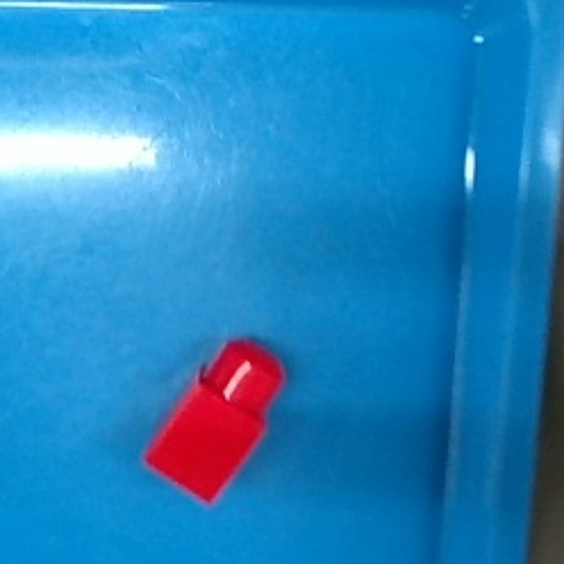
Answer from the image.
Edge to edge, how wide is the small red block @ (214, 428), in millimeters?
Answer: Around 32 mm, I'd say.
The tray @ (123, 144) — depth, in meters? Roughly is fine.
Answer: Somewhere near 0.33 m.
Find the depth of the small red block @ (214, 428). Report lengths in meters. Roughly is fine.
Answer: Its depth is about 0.32 m.
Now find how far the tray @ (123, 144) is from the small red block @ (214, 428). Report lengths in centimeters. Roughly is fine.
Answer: Best guess: 11 cm.
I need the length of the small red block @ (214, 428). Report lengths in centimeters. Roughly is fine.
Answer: Around 6 cm long.
